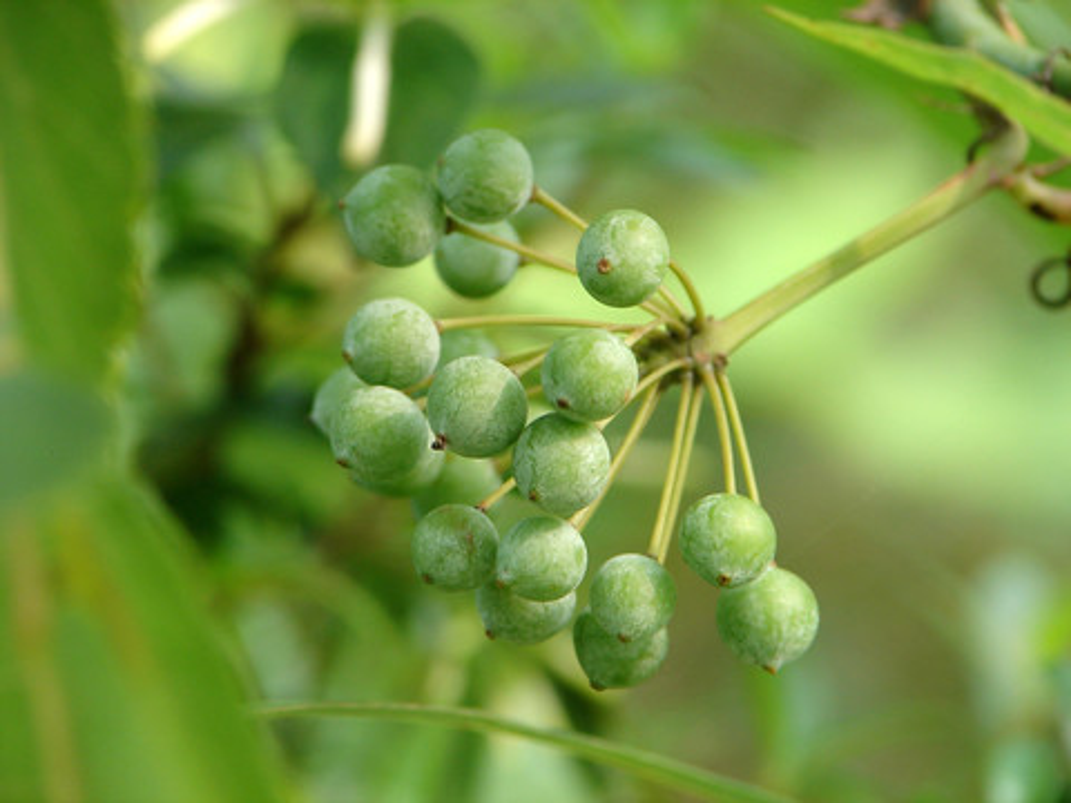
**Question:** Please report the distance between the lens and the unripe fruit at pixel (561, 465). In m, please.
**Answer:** Approximately 0.166 m.

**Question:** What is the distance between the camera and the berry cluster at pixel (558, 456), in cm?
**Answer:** Approximately 16.7 cm.

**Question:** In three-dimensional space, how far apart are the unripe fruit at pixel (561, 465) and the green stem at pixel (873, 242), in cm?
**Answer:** Approximately 3.3 cm.

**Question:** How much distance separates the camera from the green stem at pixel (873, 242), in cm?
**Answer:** Approximately 17.7 cm.

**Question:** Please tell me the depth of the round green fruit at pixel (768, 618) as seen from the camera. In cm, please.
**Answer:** Approximately 17.2 cm.

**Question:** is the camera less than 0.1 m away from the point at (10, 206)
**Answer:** No.

